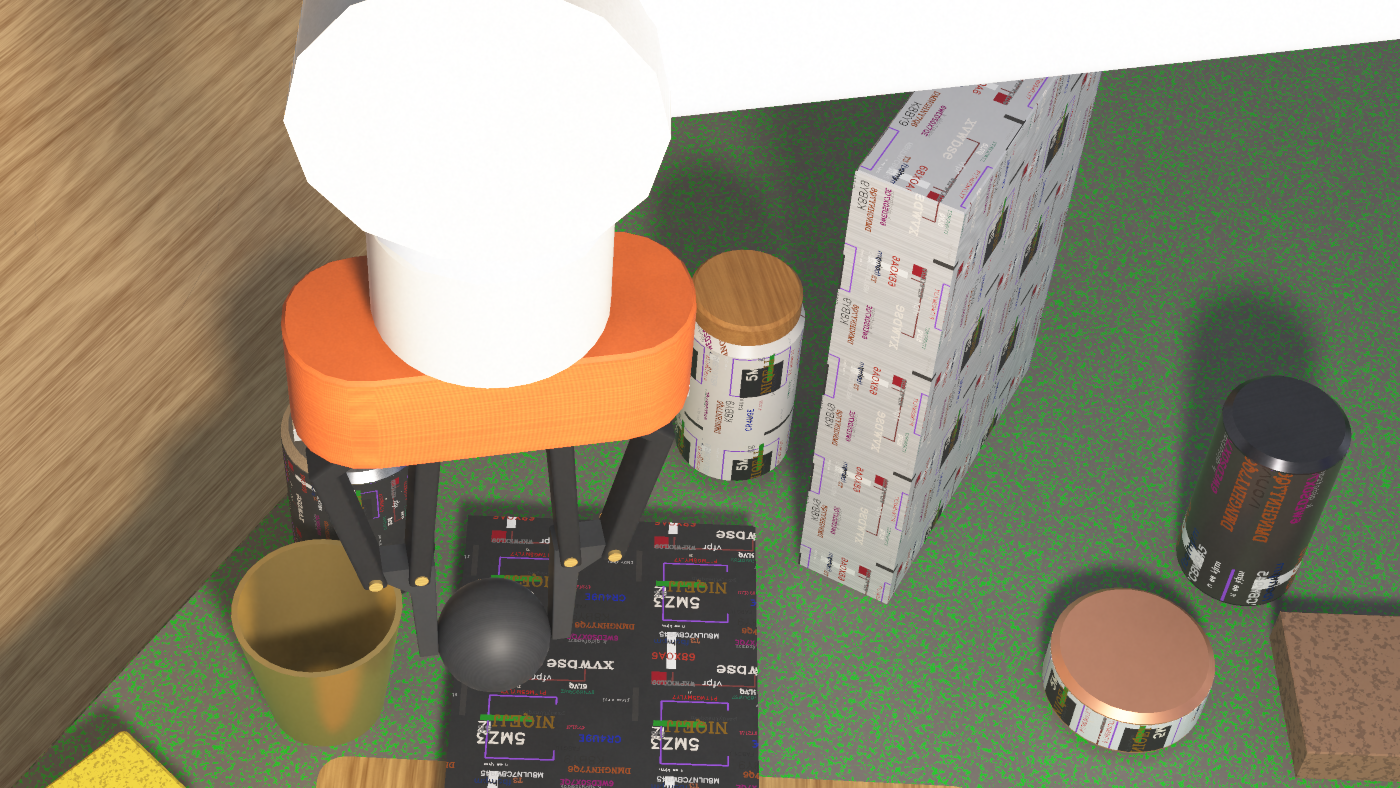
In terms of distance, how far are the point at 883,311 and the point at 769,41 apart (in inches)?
21.22

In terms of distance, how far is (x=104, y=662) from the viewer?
151.6 centimetres

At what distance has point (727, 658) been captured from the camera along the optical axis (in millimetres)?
1194

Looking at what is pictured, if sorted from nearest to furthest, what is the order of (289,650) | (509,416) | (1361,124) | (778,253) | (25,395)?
1. (509,416)
2. (289,650)
3. (25,395)
4. (778,253)
5. (1361,124)

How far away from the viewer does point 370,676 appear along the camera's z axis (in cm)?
112.9

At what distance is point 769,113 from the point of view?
1500 mm

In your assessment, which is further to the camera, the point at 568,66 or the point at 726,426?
the point at 726,426

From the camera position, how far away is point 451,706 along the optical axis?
3.825 feet

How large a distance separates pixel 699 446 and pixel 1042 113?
0.962 feet

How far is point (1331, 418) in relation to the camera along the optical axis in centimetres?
119.1

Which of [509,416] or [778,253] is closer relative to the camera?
[509,416]

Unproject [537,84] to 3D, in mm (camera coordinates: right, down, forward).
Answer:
(-39, -73, 551)

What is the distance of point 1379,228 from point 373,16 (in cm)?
105.4

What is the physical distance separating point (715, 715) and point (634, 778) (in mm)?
55

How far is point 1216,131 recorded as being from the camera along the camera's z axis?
1513 mm

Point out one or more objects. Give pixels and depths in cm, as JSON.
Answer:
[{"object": "cup", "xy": [317, 632], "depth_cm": 119.4}, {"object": "jar", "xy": [742, 365], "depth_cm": 121.9}]

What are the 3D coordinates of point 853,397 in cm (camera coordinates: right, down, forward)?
(7.6, 0.2, 114.7)

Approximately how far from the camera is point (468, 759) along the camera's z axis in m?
1.146
